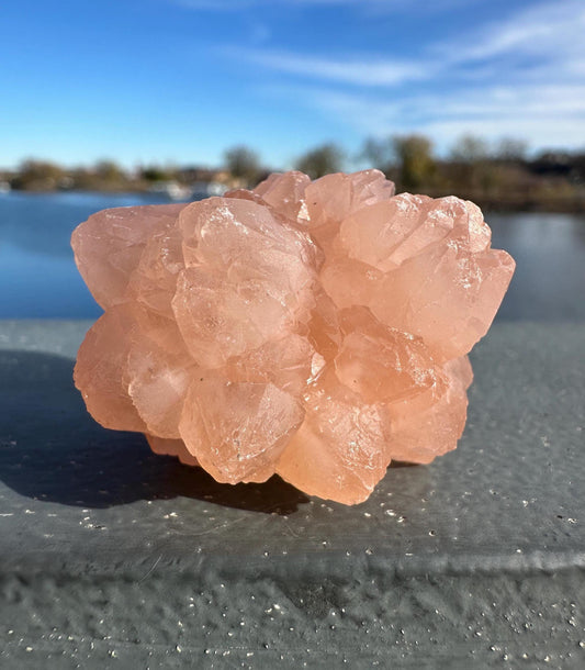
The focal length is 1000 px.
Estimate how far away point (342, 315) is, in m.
0.149
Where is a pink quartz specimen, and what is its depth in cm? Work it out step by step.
Position in the image: (290, 328)
Edges: (86, 338), (491, 319)
Apparent size = √((491 − 86)² + (338 − 319)²) = 405 px
Physical size ≈ 6.0 cm
Depth = focal length × physical size ÷ apparent size = 1000 × 6.0 ÷ 405 = 14.8 cm
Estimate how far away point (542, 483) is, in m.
0.164
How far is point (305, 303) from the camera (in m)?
0.145
